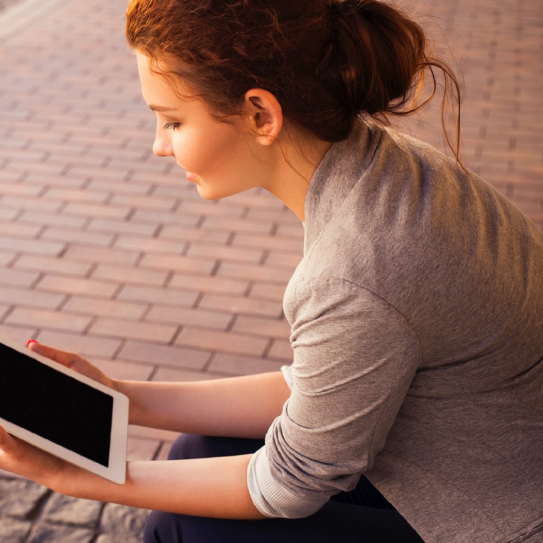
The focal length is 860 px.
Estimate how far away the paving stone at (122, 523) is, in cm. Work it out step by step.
Endpoints: (96, 542), (149, 512)
Actual size ~ 16.7 cm
Size in pixels = sqrt((149 - 96)**2 + (542 - 512)**2) = 61 px
Distance from the camera = focal length * actual size / size in pixels = 860 * 16.7 / 61 = 235.4 cm
